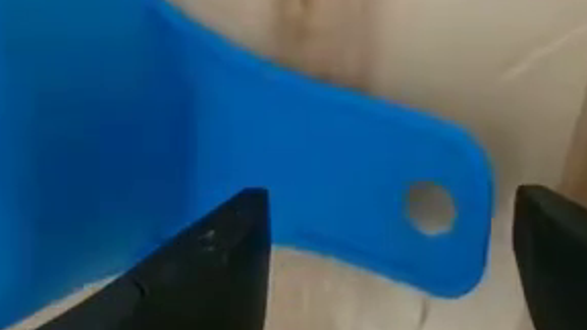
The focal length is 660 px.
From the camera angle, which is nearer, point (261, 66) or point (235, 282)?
point (235, 282)

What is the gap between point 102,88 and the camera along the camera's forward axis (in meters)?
0.12

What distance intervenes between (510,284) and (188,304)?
0.07 metres

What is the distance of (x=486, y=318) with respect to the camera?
0.12 m

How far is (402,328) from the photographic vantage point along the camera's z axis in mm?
133

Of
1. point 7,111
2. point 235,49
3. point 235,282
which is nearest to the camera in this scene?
point 235,282

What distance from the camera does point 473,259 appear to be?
11.6 centimetres

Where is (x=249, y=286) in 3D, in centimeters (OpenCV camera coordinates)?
(-0.6, 1.5, 8.8)

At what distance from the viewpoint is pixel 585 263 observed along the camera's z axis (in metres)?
0.08

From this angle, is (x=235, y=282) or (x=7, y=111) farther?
(x=7, y=111)

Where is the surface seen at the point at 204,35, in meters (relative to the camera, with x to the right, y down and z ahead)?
(-0.017, -0.026, 0.131)

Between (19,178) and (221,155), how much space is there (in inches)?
1.56

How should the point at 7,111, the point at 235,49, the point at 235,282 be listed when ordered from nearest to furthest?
the point at 235,282 < the point at 7,111 < the point at 235,49

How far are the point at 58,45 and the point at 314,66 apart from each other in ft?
0.15

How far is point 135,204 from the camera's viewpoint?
131 mm

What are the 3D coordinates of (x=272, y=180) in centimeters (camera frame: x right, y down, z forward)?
(-0.4, 0.3, 13.2)

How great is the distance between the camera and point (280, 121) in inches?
5.02

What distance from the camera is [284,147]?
0.422ft

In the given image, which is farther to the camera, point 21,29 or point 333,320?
point 333,320

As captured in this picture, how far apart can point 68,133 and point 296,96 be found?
0.134 feet

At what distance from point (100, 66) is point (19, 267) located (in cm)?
3.7

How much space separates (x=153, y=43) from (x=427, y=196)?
0.198 feet

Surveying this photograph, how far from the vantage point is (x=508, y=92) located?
0.364ft
